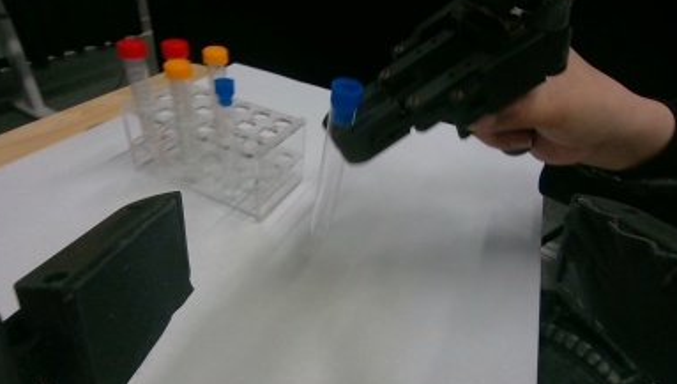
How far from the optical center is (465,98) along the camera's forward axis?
193mm

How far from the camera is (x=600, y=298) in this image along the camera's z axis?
0.08 metres

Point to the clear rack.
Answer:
(253, 158)

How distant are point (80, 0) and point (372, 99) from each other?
249.1cm

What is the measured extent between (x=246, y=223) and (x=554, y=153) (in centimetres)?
25.3

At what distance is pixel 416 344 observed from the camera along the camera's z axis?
0.27 metres

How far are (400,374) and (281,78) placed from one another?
494mm

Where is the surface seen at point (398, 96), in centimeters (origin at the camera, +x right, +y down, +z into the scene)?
(3.7, -5.9, 23.9)

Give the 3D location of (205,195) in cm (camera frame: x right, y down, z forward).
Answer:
(-12.9, 0.3, 37.2)

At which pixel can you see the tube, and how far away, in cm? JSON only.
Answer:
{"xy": [334, 158], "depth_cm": 22.6}

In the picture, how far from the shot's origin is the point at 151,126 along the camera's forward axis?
361 millimetres

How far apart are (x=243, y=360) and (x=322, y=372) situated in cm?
5.2

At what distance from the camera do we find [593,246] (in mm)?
79

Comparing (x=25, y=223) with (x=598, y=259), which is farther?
(x=25, y=223)

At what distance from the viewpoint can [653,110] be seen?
248 mm

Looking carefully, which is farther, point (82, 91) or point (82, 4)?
point (82, 4)

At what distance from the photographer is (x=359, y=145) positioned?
21.1 cm

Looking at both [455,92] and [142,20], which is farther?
[142,20]

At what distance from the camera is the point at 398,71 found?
233 mm
